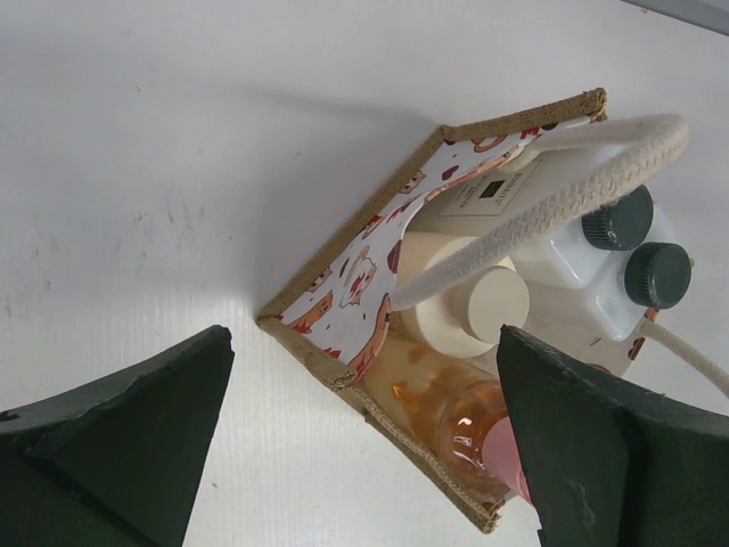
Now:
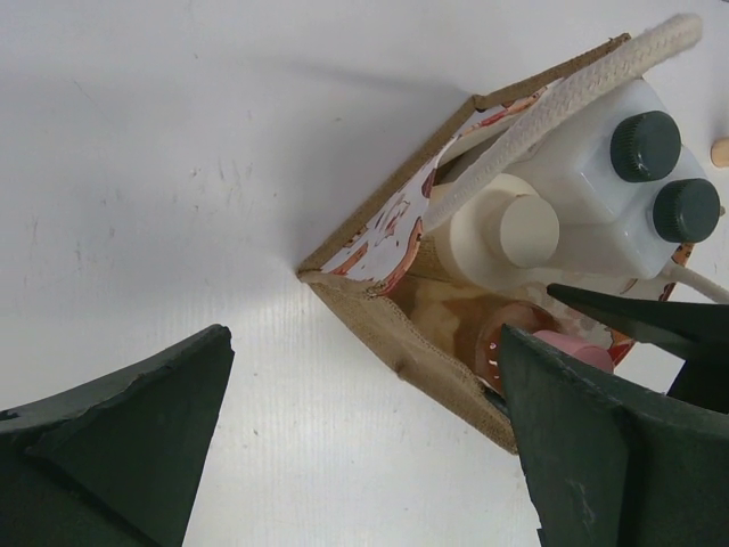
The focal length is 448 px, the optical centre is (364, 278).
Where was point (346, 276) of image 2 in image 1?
[310, 336]
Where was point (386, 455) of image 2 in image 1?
[353, 496]
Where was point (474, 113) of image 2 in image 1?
[442, 145]
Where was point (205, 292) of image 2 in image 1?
[156, 344]
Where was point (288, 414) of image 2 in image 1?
[249, 463]
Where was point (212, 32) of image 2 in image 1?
[156, 62]
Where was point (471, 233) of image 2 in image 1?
[437, 300]
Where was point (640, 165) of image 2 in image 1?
[612, 236]
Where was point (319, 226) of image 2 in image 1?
[279, 268]
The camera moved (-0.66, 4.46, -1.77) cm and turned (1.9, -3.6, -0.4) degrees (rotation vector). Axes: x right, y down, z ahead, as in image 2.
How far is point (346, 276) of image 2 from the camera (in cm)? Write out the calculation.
In image 1: (310, 336)
Lens distortion: small
With the camera's turn undone = (310, 336) rotated by (-1.9, 3.6, 0.4) degrees = (338, 351)
Parallax in y = 351 − 276 = 75 px
Pixels from centre = 351 − 278 = 73 px
Depth = (focal length × move down − pixels from centre × move ahead) / parallax = (448 × 4.46 − 73 × (-1.77)) / 75 = (1998.08 − (-129.21)) / 75 = 2127.29 / 75 = 28.4 cm
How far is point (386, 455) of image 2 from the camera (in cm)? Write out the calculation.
In image 1: (353, 496)
Lens distortion: small
With the camera's turn undone = (353, 496) rotated by (-1.9, 3.6, 0.4) degrees = (380, 515)
Parallax in y = 515 − 455 = 60 px
Pixels from centre = 515 − 278 = 237 px
Depth = (focal length × move down − pixels from centre × move ahead) / parallax = (448 × 4.46 − 237 × (-1.77)) / 60 = (1998.08 − (-419.49)) / 60 = 2417.57 / 60 = 40.3 cm
